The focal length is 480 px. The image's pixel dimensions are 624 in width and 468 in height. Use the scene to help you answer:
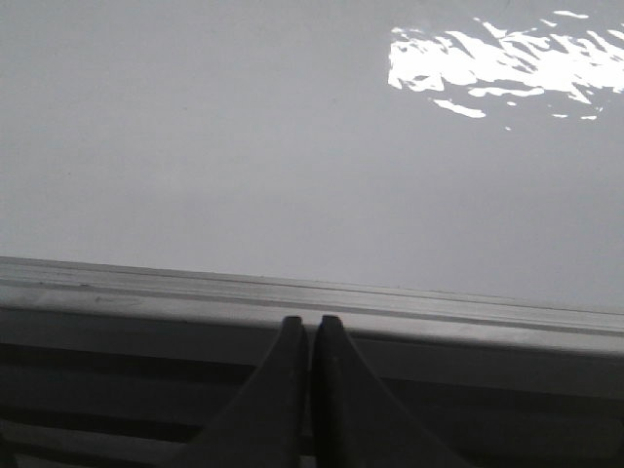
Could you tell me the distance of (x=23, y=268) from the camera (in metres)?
0.194

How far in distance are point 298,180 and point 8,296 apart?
0.119 metres

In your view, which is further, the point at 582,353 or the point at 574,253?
the point at 574,253

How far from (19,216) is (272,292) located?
111 millimetres

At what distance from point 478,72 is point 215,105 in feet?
0.370

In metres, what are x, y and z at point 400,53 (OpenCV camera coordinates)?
(0.038, -0.069, 0.208)

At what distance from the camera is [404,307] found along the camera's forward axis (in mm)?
183

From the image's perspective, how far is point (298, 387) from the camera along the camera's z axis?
82mm

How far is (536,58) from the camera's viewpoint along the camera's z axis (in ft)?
0.675

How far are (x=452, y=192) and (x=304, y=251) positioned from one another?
66 mm

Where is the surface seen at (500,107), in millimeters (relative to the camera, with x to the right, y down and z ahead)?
(79, -45, 203)

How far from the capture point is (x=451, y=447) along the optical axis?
167mm

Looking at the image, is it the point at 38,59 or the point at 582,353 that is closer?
the point at 582,353

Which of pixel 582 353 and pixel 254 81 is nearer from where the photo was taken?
pixel 582 353

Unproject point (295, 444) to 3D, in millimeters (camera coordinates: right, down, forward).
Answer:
(-2, 31, 66)

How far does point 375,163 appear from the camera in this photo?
0.202 m

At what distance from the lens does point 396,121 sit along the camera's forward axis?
0.204m

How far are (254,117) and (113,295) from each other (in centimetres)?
9.1

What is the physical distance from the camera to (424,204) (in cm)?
19.8

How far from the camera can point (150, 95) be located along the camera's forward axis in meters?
0.209

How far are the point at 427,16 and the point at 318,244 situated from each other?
11.0 cm
